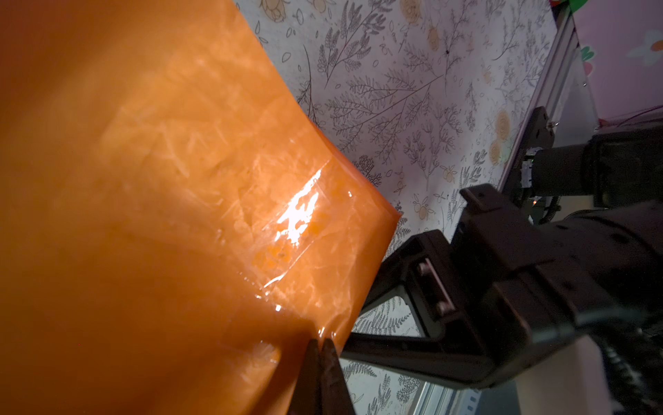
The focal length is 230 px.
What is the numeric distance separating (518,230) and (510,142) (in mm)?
319

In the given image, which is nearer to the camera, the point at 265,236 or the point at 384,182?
the point at 265,236

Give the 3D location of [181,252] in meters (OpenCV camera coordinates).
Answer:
(-0.038, 0.009, 0.064)

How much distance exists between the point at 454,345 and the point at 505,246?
4.5cm

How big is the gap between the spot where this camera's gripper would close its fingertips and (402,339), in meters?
0.042

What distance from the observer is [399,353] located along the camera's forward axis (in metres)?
0.107

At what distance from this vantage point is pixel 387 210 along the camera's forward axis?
11.0 centimetres

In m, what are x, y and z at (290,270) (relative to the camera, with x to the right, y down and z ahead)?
(-0.012, 0.018, 0.085)

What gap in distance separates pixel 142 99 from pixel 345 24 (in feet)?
0.624

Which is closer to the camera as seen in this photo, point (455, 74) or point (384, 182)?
point (384, 182)

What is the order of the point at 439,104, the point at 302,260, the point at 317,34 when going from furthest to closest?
the point at 439,104
the point at 317,34
the point at 302,260

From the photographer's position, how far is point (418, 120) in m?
0.235

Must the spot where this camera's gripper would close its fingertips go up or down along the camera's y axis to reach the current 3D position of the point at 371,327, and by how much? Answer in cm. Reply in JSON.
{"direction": "down", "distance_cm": 4.5}

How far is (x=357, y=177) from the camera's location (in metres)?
0.097

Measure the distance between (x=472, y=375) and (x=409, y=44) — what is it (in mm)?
252

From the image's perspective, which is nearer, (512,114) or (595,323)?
(595,323)

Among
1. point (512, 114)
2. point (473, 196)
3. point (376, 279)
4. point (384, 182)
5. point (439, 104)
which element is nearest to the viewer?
point (473, 196)

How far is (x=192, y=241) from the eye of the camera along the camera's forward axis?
0.213 feet

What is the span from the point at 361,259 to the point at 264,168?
5.7 centimetres

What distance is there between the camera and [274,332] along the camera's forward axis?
3.35 inches

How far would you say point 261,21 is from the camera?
15.5 cm

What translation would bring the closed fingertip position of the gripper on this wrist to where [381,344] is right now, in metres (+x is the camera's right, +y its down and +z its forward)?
(0.030, 0.006, 0.019)

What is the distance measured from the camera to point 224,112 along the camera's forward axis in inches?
2.43

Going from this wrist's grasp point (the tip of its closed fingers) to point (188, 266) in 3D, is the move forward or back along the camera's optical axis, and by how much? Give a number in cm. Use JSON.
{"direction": "back", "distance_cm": 2.8}

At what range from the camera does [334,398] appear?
0.211 feet

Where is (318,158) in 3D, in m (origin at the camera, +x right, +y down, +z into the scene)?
(-0.001, -0.020, 0.084)
